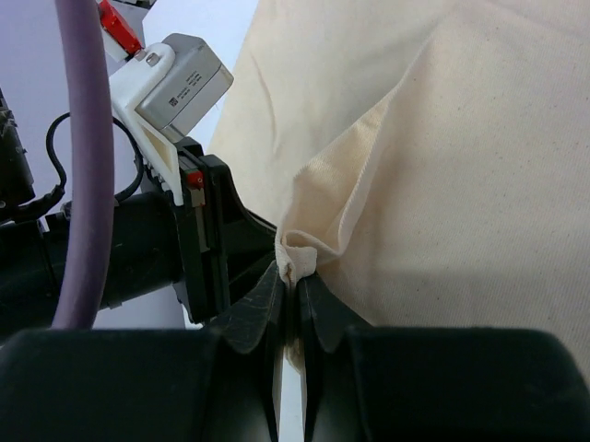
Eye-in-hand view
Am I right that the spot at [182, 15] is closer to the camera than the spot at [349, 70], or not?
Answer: nope
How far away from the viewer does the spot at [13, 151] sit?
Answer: 14.7 centimeters
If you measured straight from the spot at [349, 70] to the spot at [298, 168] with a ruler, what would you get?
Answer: 9.9 centimeters
